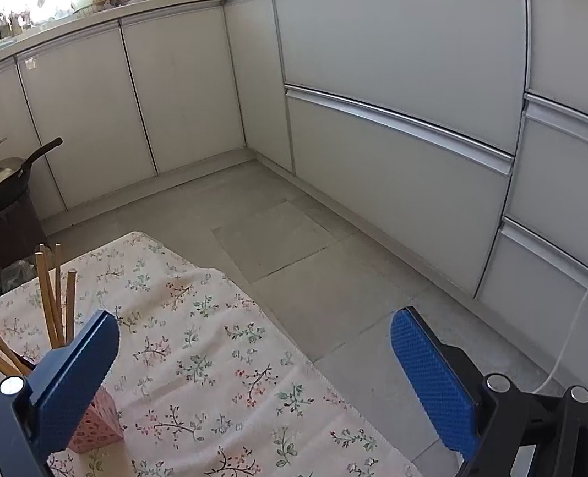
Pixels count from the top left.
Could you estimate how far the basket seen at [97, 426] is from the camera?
0.278 meters

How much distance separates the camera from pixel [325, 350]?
0.709 meters

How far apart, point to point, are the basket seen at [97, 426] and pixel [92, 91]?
1.131 meters

